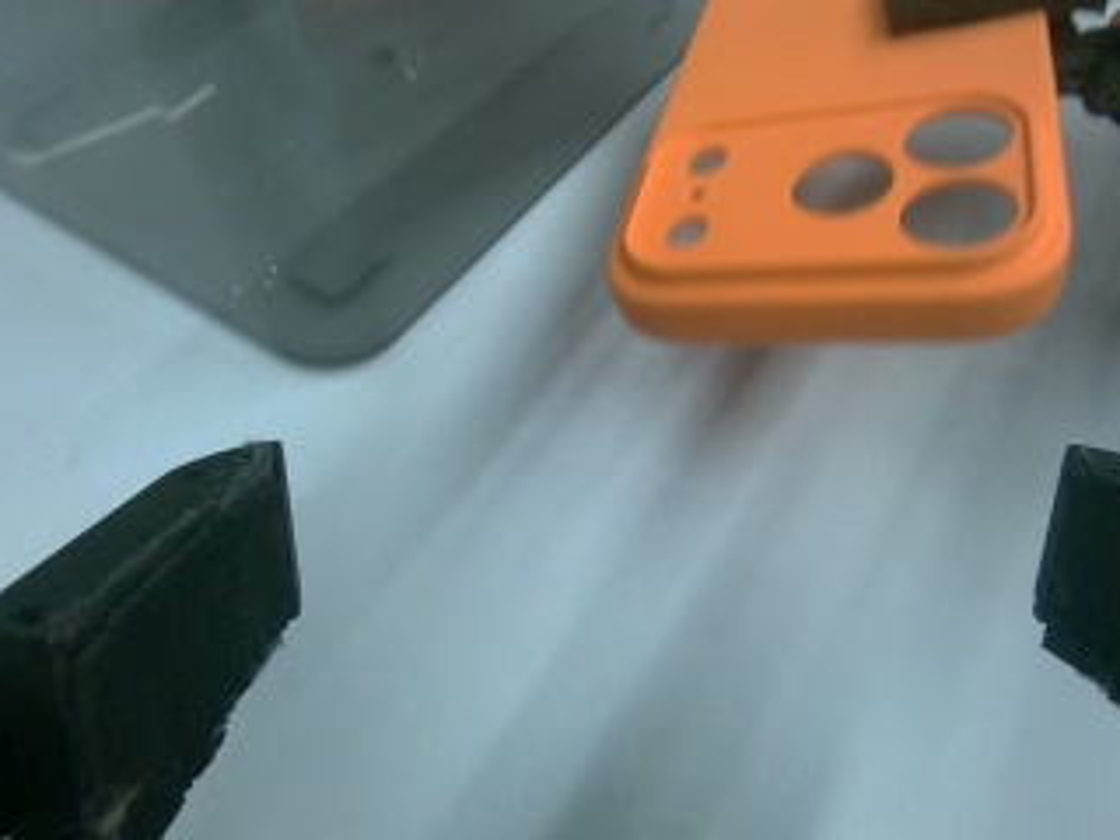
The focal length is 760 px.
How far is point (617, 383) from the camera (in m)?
0.19
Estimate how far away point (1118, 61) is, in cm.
15.4
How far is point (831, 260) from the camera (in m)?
0.12
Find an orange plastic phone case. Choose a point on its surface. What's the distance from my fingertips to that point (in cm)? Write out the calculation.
Where the fingertips would meet: pixel (663, 470), depth ≈ 11.4 cm
Orange plastic phone case: pixel (848, 215), depth ≈ 12.2 cm
Forward = object depth − fingertip depth = 12.2 − 11.4 = 0.8 cm
Right of the fingertips ≈ 3.1 cm
Down from the fingertips ≈ -4.1 cm
Straight-line distance = √(forward² + right² + down²) = √(0.8² + 3.1² + (-4.1)²) = 5.2 cm
